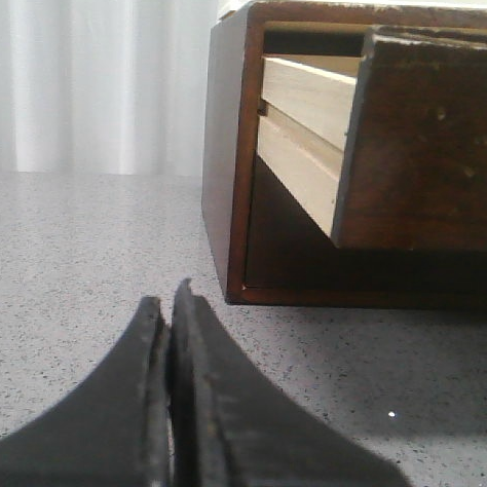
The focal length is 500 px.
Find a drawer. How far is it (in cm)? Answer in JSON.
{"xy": [383, 140], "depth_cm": 17.8}
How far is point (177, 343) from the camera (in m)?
0.10
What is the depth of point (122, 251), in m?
0.48
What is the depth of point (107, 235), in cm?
51.5
